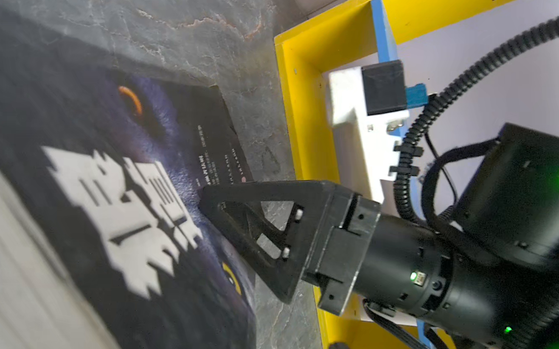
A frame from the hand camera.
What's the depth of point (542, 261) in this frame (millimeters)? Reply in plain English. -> About 166 mm from the camera.
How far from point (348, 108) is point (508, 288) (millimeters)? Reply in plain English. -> About 134 mm.
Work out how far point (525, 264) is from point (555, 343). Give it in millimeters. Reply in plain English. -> 43 mm or so.
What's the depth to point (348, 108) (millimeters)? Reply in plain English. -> Estimated at 197 mm.
